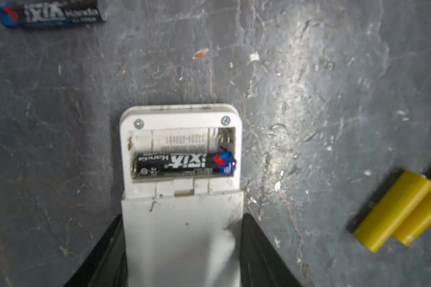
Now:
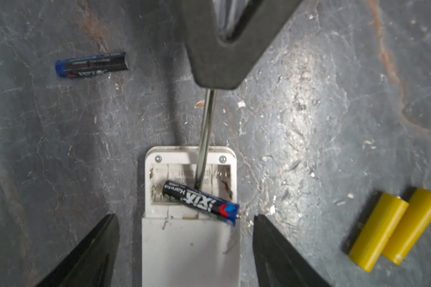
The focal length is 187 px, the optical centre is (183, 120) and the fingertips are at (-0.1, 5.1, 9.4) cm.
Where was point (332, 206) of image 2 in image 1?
[345, 184]
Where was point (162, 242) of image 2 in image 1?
[149, 226]
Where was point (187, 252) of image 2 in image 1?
[181, 232]
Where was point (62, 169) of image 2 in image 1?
[20, 132]
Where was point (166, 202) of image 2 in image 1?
[153, 178]
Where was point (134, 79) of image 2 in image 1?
[111, 13]
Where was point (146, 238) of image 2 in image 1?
[129, 223]
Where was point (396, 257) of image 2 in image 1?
[406, 238]
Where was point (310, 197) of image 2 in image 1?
[322, 173]
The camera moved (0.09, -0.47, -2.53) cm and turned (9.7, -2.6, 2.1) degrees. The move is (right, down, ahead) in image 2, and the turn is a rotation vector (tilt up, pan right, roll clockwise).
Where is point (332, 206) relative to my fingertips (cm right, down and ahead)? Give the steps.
Same point in image 1: (345, 184)
Lens distortion: small
Corrected for the turn = (345, 184) rotated by (-9.7, 2.6, -2.1) degrees = (377, 219)
Shift in x = 377 − 332 = 45 px
Pixels from centre = 377 − 183 = 194 px
Depth = (focal length × move right − pixels from centre × move ahead) / shift = (187 × 0.09 − 194 × (-2.53)) / 45 = (16.83 − (-490.82)) / 45 = 507.65 / 45 = 11.3 cm
Right of the camera ≈ 9.0 cm
Down from the camera ≈ 4.9 cm
Offset = (right, down, depth) − fingertips = (9.0, 4.9, 11.3) − (-0.1, 5.1, 9.4) = (9.1, -0.2, 1.9) cm
If I closed now, would that point be between the fingertips? no
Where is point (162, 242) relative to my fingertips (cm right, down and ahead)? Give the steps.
Same point in image 1: (149, 226)
Lens distortion: small, but non-square pixels can throw off triangulation
Depth by eye ≈ 10.5 cm
Right of the camera ≈ -1.2 cm
Down from the camera ≈ 6.4 cm
Offset = (right, down, depth) − fingertips = (-1.2, 6.4, 10.5) − (-0.1, 5.1, 9.4) = (-1.1, 1.3, 1.1) cm
If I closed now, would that point be between the fingertips? maybe
